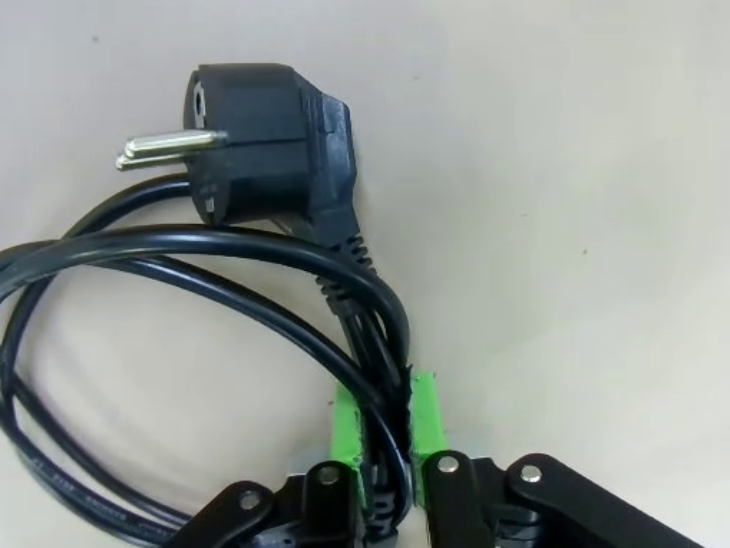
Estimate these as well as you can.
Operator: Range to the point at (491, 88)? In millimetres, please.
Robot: 141
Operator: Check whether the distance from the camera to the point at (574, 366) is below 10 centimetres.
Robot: nope
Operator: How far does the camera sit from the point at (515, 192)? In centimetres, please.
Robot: 15.2
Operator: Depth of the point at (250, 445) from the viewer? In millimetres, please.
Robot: 180
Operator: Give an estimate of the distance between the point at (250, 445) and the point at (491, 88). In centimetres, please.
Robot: 14.5
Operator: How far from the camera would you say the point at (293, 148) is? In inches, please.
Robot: 4.6
